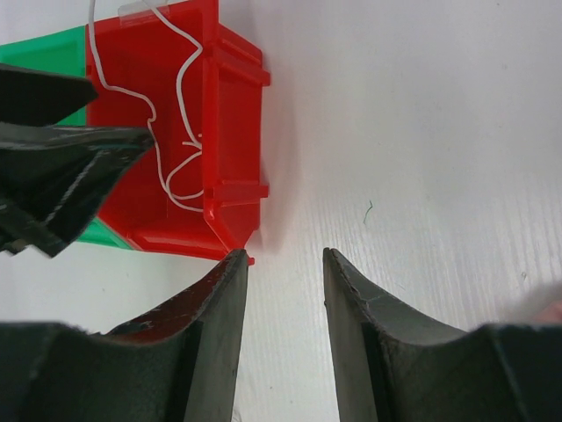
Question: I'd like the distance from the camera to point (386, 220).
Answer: 26.9cm, roughly.

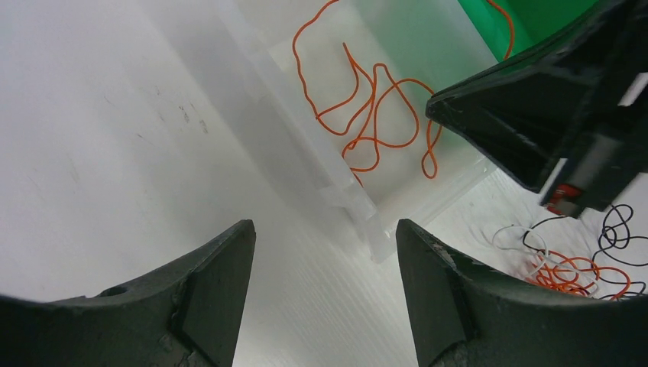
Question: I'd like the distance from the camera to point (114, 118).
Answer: 22.3cm, roughly.

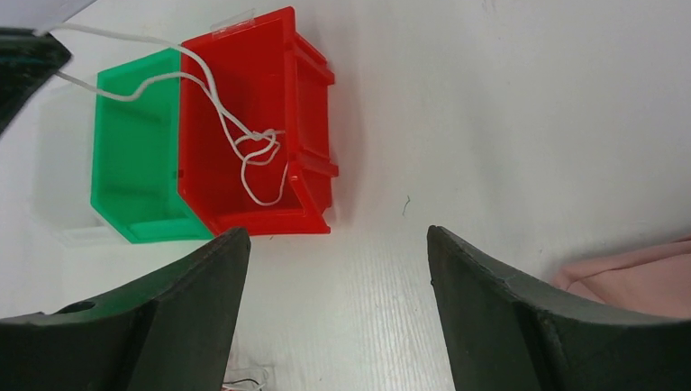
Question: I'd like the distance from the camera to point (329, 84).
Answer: 36.6cm, roughly.

